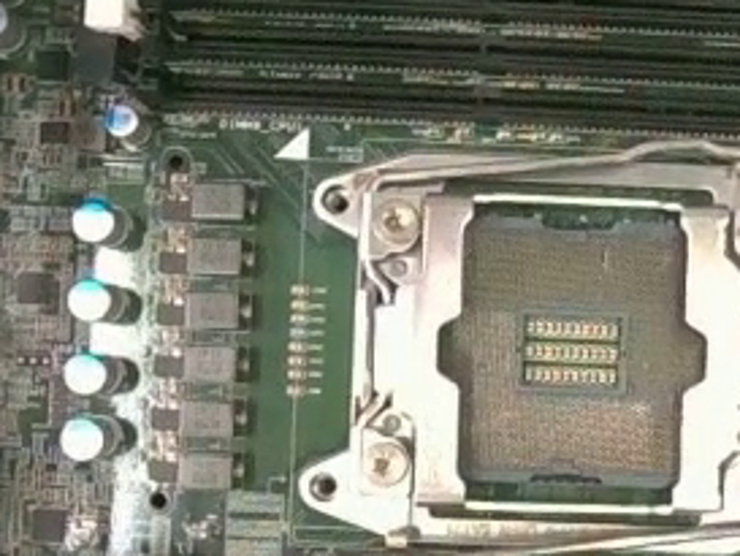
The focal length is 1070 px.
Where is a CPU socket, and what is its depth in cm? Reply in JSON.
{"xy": [570, 362], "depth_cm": 20.8}
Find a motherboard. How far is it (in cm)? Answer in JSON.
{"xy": [467, 334], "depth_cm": 20.7}
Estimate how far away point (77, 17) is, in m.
0.211
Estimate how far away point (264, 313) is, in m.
0.210
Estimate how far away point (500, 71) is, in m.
0.210
